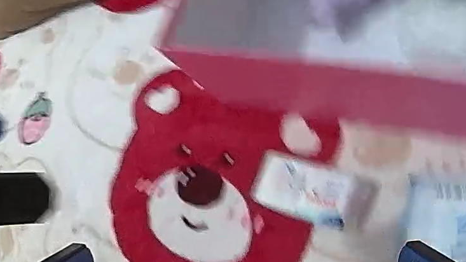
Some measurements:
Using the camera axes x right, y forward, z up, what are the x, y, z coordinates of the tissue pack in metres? (0.055, 0.365, -0.042)
